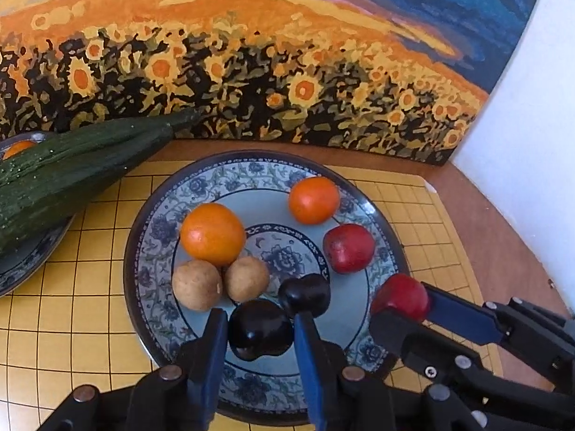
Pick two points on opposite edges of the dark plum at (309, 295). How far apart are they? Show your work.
Real span ≈ 2.9 cm
Opposite edges: (278, 295), (330, 295)
Apparent span = 330 - 278 = 52 px
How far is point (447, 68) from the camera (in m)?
0.19
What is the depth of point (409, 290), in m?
0.12
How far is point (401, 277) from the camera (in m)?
0.13
